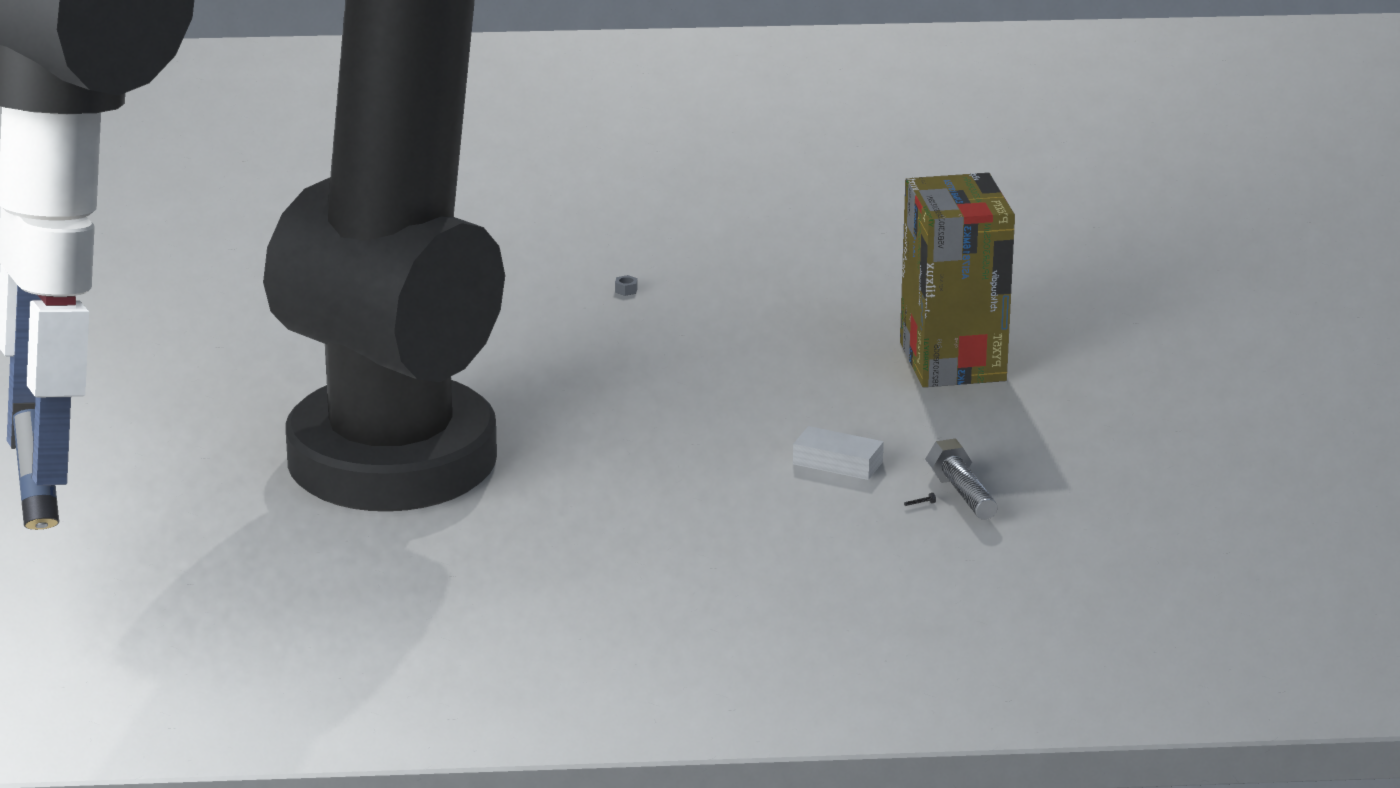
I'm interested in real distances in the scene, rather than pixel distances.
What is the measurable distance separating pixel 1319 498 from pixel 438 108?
640 mm

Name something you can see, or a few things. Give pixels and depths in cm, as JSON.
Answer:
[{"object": "nut", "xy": [626, 285], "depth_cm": 256.0}, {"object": "battery", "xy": [32, 494], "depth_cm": 204.4}]

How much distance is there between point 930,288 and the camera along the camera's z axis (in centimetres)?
239.8

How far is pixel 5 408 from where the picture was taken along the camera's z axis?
2.403 m

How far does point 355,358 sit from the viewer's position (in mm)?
2257

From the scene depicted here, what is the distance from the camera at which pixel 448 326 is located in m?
2.244

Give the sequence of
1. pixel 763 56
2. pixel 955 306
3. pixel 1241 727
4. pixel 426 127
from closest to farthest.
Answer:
pixel 1241 727, pixel 426 127, pixel 955 306, pixel 763 56

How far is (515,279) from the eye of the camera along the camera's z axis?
101.91 inches

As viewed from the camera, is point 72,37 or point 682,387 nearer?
point 72,37

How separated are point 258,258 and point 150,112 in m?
0.308

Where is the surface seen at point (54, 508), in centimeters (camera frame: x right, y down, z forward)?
(-38.4, 6.8, 204.7)

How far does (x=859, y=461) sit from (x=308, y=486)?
368mm

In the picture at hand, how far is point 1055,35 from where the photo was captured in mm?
3029

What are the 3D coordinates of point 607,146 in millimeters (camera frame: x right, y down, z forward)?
(-76, -202, 2810)

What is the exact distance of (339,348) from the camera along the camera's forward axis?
226.2 centimetres

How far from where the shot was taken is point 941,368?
2429 millimetres

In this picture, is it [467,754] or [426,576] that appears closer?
[467,754]

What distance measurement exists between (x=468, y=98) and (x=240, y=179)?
0.240m
